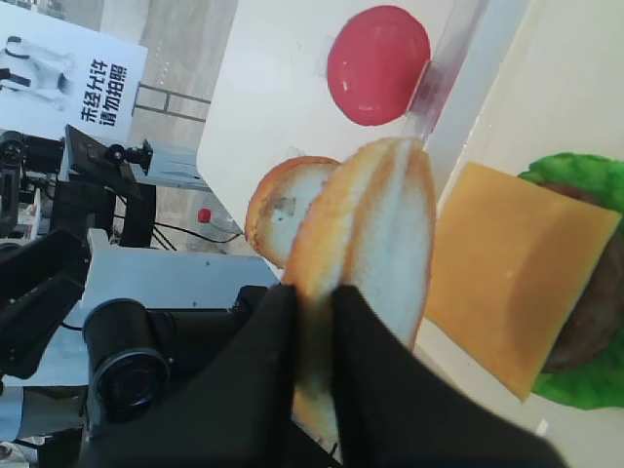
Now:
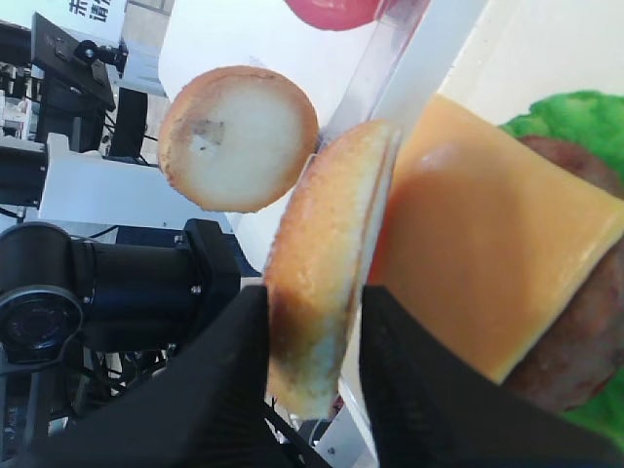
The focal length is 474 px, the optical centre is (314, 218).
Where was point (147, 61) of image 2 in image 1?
[170, 158]
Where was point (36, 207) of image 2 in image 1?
[80, 297]
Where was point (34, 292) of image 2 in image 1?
[132, 354]
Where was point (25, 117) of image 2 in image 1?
[35, 220]
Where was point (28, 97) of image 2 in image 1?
[37, 200]
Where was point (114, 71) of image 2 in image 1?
[138, 169]
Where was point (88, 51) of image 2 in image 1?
[117, 153]
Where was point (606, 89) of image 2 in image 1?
[578, 150]
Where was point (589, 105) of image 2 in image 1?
[567, 162]
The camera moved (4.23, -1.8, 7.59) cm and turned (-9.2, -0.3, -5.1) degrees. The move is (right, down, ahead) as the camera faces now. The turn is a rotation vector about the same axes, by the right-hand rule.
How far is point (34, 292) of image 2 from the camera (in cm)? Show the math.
In image 1: (132, 354)
Lens distortion: small
With the camera's turn undone = (132, 354) rotated by (9.2, 0.3, 5.1) degrees = (132, 259)
Parallax in x = 132 − 34 = 98 px
Pixels from centre = 132 − 314 = -182 px
Depth = (focal length × move right − pixels from centre × move ahead) ÷ parallax = (474 × 4.23 − (-182) × 7.59) ÷ 98 = (2005.02 − (-1381.38)) ÷ 98 = 3386.4 ÷ 98 = 34.6 cm
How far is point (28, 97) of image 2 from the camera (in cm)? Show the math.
In image 1: (37, 200)
Lens distortion: small
With the camera's turn undone = (37, 200) rotated by (9.2, 0.3, 5.1) degrees = (40, 98)
Parallax in x = 40 − 28 = 12 px
Pixels from centre = 40 − 314 = -274 px
Depth = (focal length × move right − pixels from centre × move ahead) ÷ parallax = (474 × 4.23 − (-274) × 7.59) ÷ 12 = (2005.02 − (-2079.66)) ÷ 12 = 4084.68 ÷ 12 = 340.4 cm
